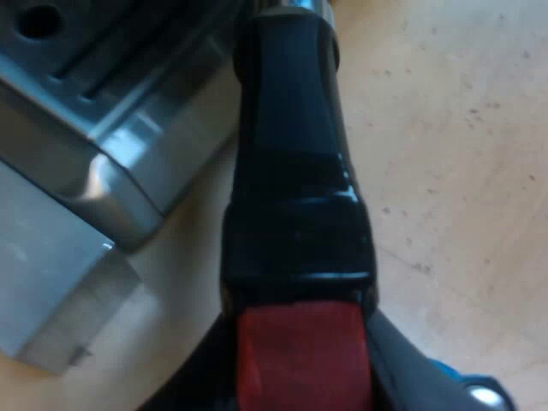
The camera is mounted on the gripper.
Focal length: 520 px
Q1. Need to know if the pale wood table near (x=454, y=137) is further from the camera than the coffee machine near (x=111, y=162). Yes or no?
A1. Yes

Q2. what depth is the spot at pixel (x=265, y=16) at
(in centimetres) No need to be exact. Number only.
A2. 13

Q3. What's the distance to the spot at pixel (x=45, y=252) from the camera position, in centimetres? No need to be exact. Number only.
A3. 18

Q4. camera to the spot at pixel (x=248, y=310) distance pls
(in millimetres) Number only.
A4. 89

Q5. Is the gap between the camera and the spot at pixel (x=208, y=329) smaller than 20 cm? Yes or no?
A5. Yes

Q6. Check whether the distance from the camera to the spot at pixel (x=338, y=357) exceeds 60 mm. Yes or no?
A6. Yes

